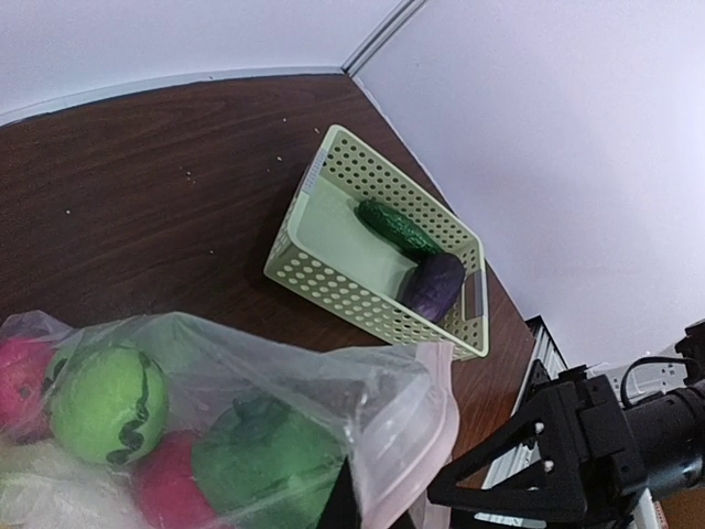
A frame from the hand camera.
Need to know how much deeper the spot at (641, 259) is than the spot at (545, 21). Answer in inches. 3.3
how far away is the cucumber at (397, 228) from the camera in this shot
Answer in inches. 20.4
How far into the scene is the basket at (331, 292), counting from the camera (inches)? 15.4
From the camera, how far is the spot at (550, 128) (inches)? 23.5
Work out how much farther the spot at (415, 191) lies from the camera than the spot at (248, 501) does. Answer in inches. 13.4
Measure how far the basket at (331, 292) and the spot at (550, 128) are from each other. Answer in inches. 20.8
